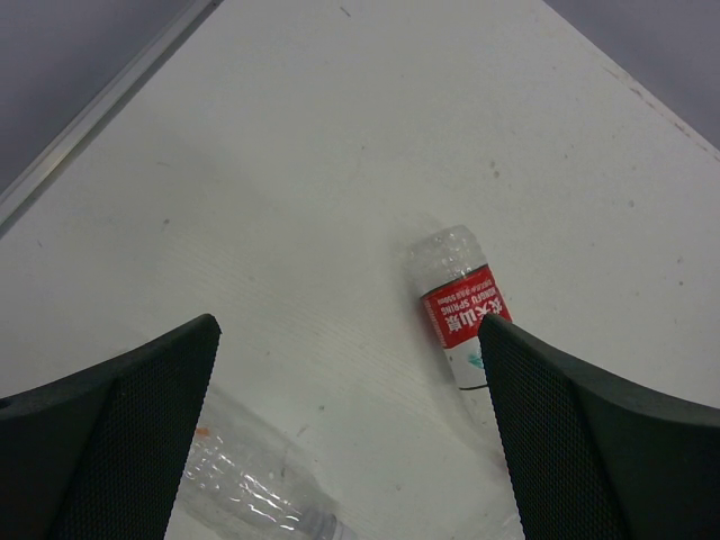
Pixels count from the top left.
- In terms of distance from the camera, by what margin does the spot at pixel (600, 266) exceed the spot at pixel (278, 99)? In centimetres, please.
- 7.7 centimetres
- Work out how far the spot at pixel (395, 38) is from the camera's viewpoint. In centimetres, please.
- 44.0 centimetres
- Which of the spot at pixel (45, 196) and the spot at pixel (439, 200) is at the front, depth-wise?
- The spot at pixel (45, 196)
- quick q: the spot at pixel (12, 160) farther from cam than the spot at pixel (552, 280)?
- No
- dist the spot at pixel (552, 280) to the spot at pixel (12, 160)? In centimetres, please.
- 47.6 centimetres
